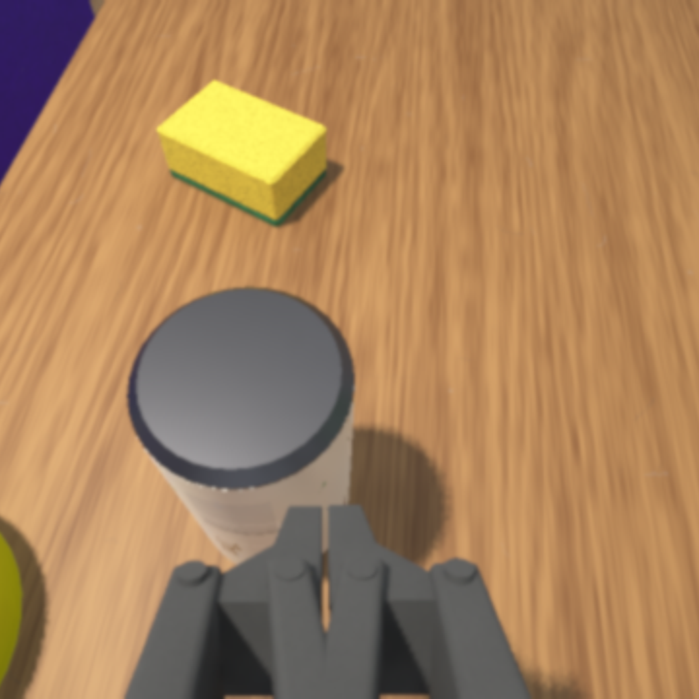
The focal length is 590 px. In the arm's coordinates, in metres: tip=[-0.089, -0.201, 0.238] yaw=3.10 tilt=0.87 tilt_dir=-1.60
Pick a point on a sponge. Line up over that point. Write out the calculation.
Sponge: pixel (245, 152)
Going straight down, the gripper lands at: (330, 631)
Offset right in the image ≈ -0.045 m
Offset up in the image ≈ 0.245 m
Image right, in the arm's axes = (cos(yaw), sin(yaw)) = (cos(3.10), sin(3.10)) = (-0.999, 0.042)
Image up, in the arm's axes = (-sin(yaw), cos(yaw)) = (-0.042, -0.999)
Move = offset right * image right + offset up * image up = -0.045 * (-0.999, 0.042) + 0.245 * (-0.042, -0.999) = (0.035, -0.247) m
Target = tip + move = (-0.089, -0.201) + (0.035, -0.247) = (-0.054, -0.448) m
Length of the move = sqrt(0.035^2 + (-0.247)^2) = 0.249 m
Lined up already (within 0.02 m)? 0.249 >= 0.02, so no
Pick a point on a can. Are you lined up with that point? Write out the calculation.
Can: pixel (247, 412)
Going straight down, the gripper lands at: (330, 631)
Offset right in the image ≈ -0.022 m
Offset up in the image ≈ 0.041 m
Image right, in the arm's axes = (cos(yaw), sin(yaw)) = (cos(3.10), sin(3.10)) = (-0.999, 0.042)
Image up, in the arm's axes = (-sin(yaw), cos(yaw)) = (-0.042, -0.999)
Move = offset right * image right + offset up * image up = -0.022 * (-0.999, 0.042) + 0.041 * (-0.042, -0.999) = (0.020, -0.042) m
Target = tip + move = (-0.089, -0.201) + (0.020, -0.042) = (-0.069, -0.243) m
Length of the move = sqrt(0.020^2 + (-0.042)^2) = 0.047 m
Lined up (within 0.02 m)? 0.047 >= 0.02, so no
